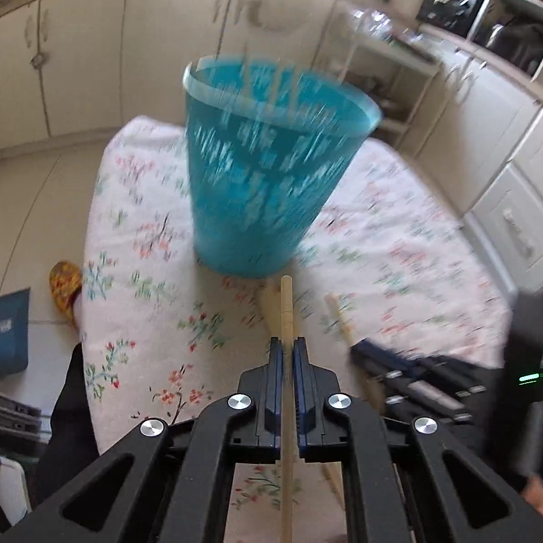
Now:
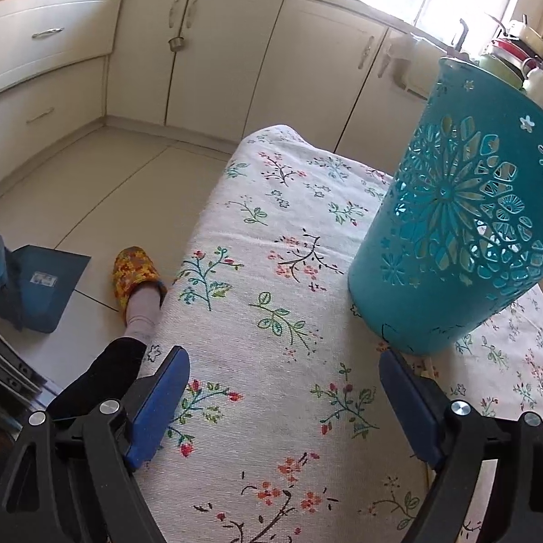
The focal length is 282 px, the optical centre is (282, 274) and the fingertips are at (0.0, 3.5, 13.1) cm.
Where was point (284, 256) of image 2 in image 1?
[144, 240]
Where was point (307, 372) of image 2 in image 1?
[172, 315]
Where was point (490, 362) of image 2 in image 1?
[342, 264]
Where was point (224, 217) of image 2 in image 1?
[99, 229]
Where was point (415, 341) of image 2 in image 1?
[244, 271]
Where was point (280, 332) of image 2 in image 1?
[149, 295]
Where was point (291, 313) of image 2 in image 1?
[154, 280]
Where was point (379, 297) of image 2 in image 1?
[207, 248]
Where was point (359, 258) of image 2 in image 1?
[192, 223]
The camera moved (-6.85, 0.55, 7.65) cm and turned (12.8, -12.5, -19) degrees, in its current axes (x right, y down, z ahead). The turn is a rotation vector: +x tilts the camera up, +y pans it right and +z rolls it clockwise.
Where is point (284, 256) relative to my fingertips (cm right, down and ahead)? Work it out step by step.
Same point in image 1: (144, 240)
Lens distortion: too large to triangulate
Depth by eye ~ 18.9 cm
Right of the camera = (x - centre x) * depth / focal length = (284 - 282) * 18.9 / 282 = 0.1 cm
Down from the camera = (y - centre y) * depth / focal length = (256 - 274) * 18.9 / 282 = -1.2 cm
Offset = (right, down, depth) - fingertips = (0.1, -1.2, 18.9) - (0.0, 3.5, 13.1) = (0.1, -4.7, 5.8) cm
Between the fingers? no
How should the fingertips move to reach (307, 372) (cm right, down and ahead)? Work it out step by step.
Same point in image 1: (172, 315)
Lens distortion: too large to triangulate
Depth by eye ~ 14.0 cm
Right of the camera ~ 1.3 cm
Down from the camera ~ 5.1 cm
Offset = (right, down, depth) - fingertips = (1.3, 5.1, 14.0) - (0.0, 3.5, 13.1) = (1.3, 1.6, 0.9) cm
Between the fingers? no
